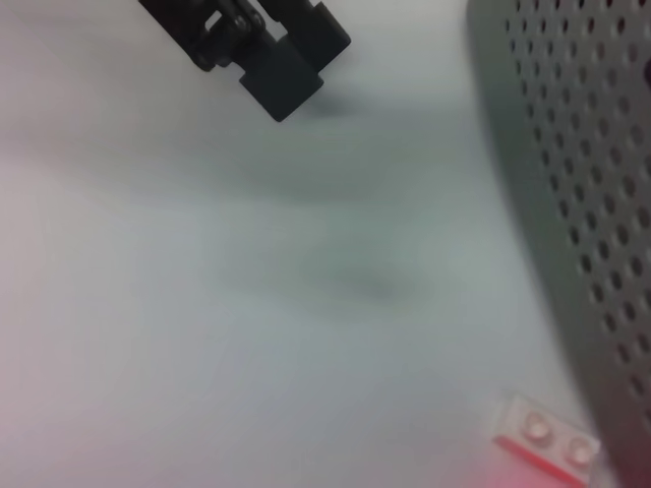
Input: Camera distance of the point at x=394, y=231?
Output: Roughly 24.8 centimeters.
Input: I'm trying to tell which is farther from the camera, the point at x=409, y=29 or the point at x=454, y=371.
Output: The point at x=409, y=29.
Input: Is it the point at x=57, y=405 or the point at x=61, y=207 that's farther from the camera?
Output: The point at x=61, y=207.
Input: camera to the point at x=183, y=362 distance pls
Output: Roughly 21.3 centimeters.
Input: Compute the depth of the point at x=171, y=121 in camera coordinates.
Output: Roughly 25.5 centimeters.
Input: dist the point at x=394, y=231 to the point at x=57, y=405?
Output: Roughly 13.6 centimeters.
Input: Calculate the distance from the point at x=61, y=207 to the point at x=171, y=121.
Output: Roughly 5.6 centimeters.
